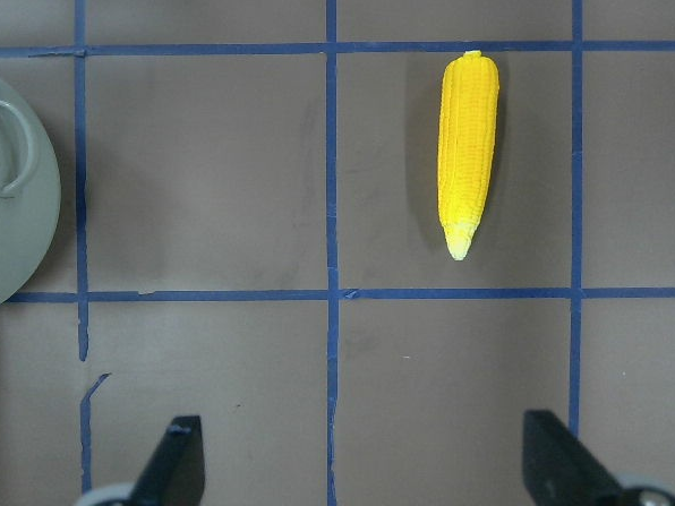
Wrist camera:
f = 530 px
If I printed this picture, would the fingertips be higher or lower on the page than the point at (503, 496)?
higher
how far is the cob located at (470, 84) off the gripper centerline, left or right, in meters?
right: 0.116 m
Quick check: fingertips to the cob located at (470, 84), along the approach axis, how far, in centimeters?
31.8 cm
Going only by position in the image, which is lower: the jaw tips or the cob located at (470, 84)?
the jaw tips
